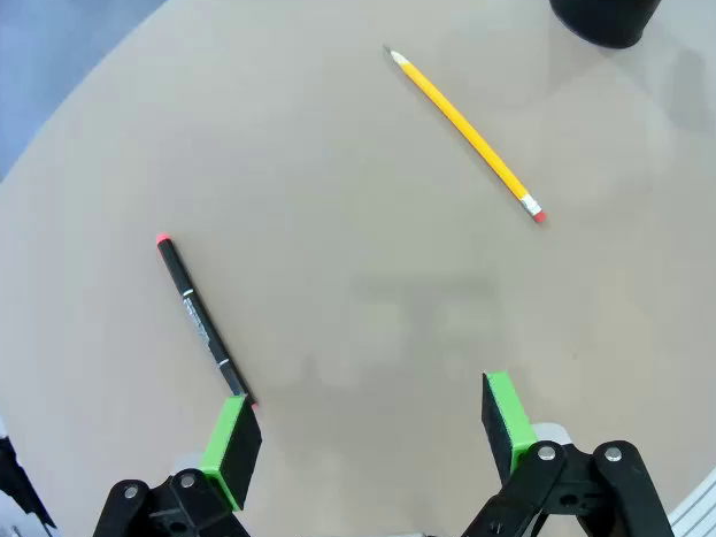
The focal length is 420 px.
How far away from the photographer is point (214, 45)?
299 mm

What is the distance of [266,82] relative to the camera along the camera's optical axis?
0.934ft

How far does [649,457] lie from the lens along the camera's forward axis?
20.9 centimetres

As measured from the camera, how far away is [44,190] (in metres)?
0.318

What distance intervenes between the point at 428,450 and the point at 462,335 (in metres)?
0.074

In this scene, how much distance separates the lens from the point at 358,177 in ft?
0.865

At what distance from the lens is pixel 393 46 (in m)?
0.272

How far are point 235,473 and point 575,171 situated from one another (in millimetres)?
252

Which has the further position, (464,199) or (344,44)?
(344,44)

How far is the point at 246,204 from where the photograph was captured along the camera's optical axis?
0.275m

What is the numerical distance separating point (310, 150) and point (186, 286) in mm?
124

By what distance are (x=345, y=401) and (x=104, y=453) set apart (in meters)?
0.214

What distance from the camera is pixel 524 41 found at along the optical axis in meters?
0.256

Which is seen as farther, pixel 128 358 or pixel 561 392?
pixel 128 358

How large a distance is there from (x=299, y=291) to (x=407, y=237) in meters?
0.076

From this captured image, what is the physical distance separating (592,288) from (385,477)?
175mm

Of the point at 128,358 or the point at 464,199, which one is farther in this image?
the point at 128,358

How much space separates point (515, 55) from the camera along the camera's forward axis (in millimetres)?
256

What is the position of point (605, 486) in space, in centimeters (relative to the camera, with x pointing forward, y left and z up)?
(7.9, -6.0, -5.3)

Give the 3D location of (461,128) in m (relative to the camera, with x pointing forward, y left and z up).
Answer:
(0.252, -0.066, 0.090)

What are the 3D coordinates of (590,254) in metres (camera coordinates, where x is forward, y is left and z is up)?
(0.233, -0.145, 0.009)
